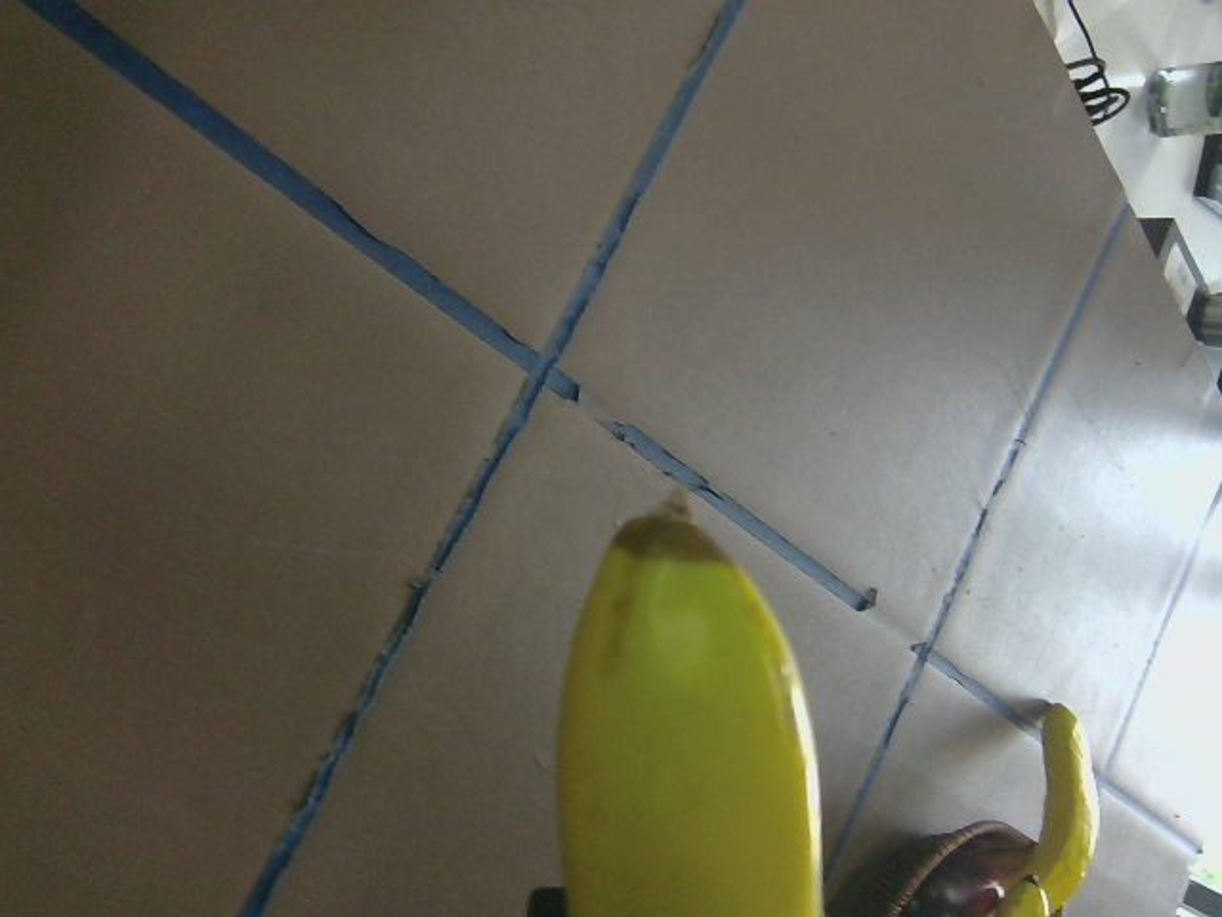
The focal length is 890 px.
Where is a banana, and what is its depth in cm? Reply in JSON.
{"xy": [690, 782], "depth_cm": 12.7}
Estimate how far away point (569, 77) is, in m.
0.39
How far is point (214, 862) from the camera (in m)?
0.35
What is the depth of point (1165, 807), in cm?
102.5
